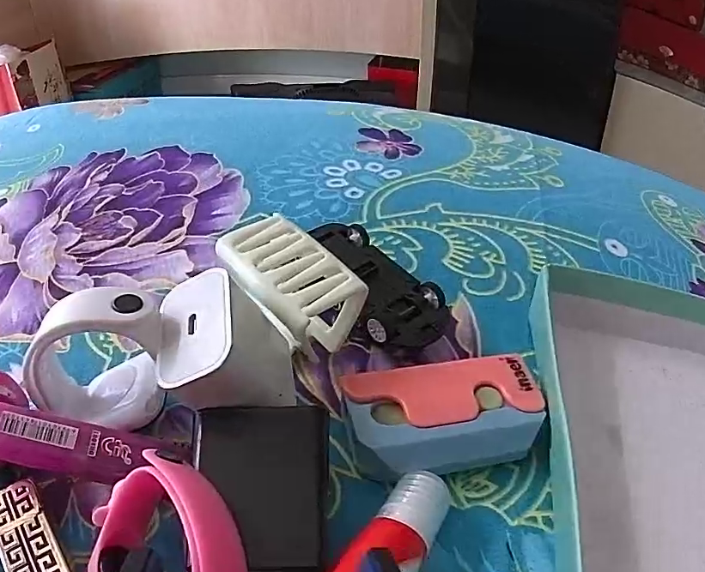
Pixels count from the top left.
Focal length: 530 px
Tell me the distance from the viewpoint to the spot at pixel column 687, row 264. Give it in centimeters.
28.3 cm

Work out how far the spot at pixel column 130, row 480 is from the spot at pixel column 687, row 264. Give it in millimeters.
322 mm

